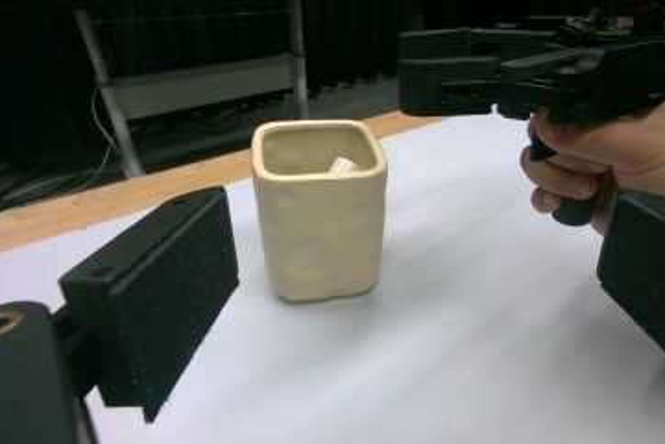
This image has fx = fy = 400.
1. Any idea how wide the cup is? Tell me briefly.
Just about 8.0 centimetres.
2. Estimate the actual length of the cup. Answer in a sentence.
I make the cup about 12.8 centimetres.
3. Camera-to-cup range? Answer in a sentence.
The camera is 24.6 centimetres from the cup.
